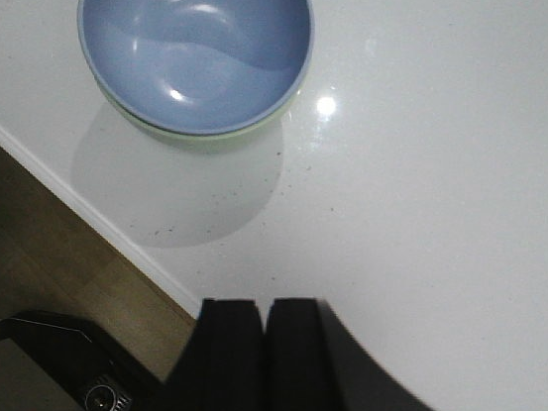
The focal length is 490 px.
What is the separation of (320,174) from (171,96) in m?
0.11

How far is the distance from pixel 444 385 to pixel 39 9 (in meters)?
0.38

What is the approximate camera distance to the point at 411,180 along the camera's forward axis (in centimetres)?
34.0

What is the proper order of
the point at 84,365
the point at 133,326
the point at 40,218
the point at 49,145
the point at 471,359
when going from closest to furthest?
the point at 471,359
the point at 49,145
the point at 84,365
the point at 133,326
the point at 40,218

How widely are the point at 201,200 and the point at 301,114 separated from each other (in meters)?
0.10

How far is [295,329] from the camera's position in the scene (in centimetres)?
10.1

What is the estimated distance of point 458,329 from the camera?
12.11 inches

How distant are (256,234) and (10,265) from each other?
0.93m

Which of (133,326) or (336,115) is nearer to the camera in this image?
(336,115)

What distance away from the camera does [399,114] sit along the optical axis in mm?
358

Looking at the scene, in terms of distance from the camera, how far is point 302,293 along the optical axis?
308mm

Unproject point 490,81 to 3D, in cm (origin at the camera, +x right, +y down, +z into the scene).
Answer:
(16.1, -9.2, 37.4)

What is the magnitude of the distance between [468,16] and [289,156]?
0.19 metres

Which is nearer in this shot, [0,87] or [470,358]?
[470,358]

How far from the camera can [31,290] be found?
3.380 ft

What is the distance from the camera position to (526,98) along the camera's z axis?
0.37 m

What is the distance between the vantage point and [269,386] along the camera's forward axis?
0.09m

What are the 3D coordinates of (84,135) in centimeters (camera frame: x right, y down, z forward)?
(-13.0, -4.8, 33.3)

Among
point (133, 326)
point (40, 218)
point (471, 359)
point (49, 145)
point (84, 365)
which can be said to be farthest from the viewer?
point (40, 218)

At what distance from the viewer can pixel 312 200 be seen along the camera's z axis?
1.079 feet

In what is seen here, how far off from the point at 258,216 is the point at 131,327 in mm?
795

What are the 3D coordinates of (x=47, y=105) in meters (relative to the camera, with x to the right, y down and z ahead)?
(-0.159, -0.070, 0.338)
